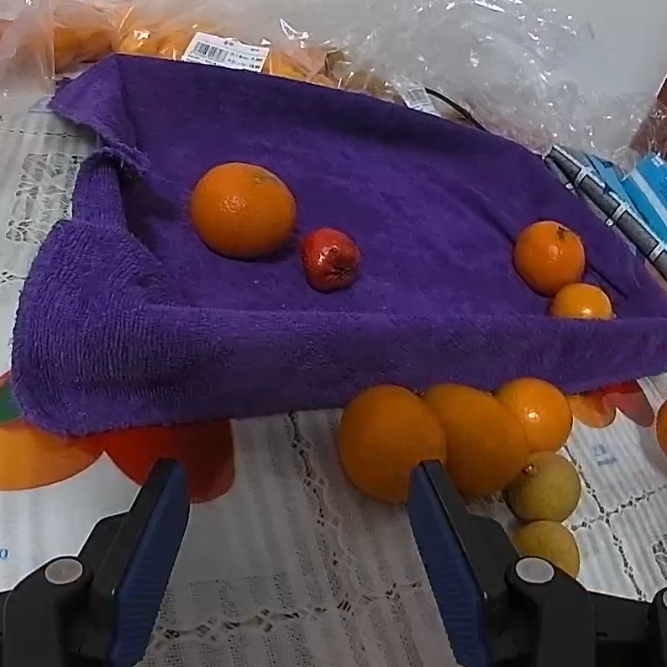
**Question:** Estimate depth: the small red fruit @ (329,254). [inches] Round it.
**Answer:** Roughly 8 inches

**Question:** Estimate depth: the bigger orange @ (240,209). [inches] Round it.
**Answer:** Roughly 7 inches

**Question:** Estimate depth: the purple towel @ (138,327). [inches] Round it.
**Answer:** Roughly 5 inches

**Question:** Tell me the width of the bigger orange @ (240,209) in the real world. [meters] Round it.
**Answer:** Roughly 0.04 meters

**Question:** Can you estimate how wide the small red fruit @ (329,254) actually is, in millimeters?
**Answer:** Roughly 22 millimeters

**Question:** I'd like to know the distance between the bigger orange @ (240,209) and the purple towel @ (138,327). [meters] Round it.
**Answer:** Roughly 0.08 meters

